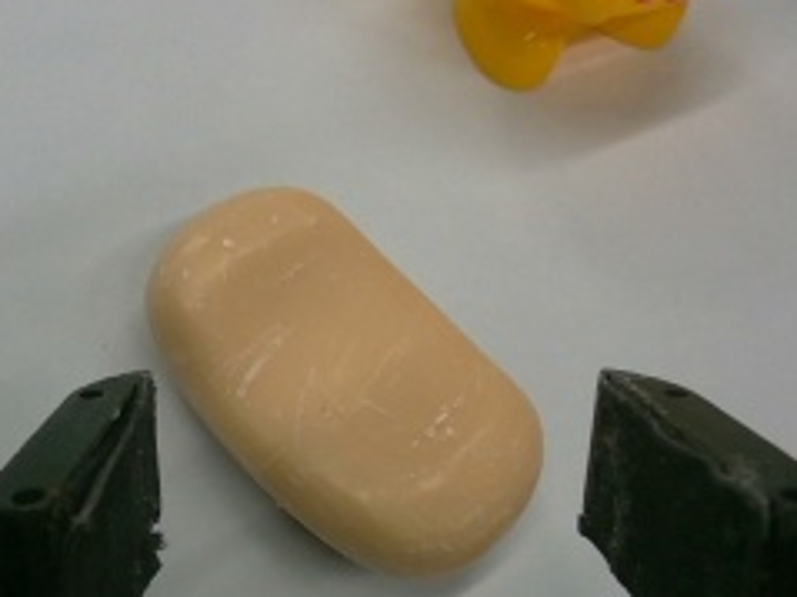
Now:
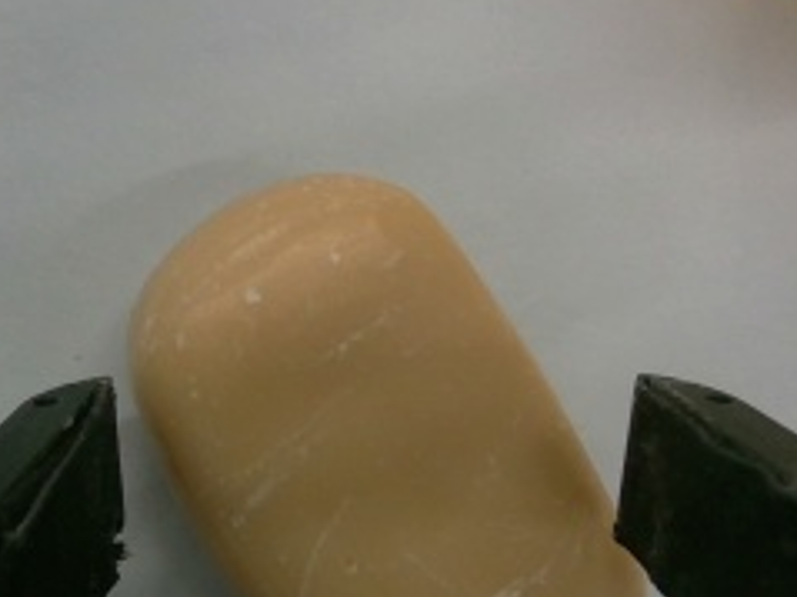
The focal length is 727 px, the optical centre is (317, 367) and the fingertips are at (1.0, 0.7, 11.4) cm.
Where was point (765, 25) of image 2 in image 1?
[516, 116]
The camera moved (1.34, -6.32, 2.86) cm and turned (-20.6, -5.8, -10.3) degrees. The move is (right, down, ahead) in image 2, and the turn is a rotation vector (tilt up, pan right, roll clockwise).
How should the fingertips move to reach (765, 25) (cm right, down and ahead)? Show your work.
Same point in image 1: (516, 116)
Lens distortion: small
With the camera's turn undone = (516, 116) rotated by (20.6, 5.8, 10.3) degrees = (734, -191)
Disparity in y = -191 - 25 = -216 px
Pixels from centre = -191 - 367 = -558 px
Depth = (focal length * move down - pixels from centre * move ahead) / disparity = (727 * (-6.32) - (-558) * 2.86) / (-216) = (-4594.64 - (-1595.88)) / (-216) = -2998.76 / (-216) = 13.9 cm
Right of the camera = (x - centre x) * depth / focal length = (765 - 317) * 13.9 / 727 = 8.6 cm
Down from the camera = (y - centre y) * depth / focal length = (25 - 367) * 13.9 / 727 = -6.5 cm
Offset = (right, down, depth) - fingertips = (8.6, -6.5, 13.9) - (1.0, 0.7, 11.4) = (7.6, -7.2, 2.5) cm
If I closed now, would that point be between the fingertips? no
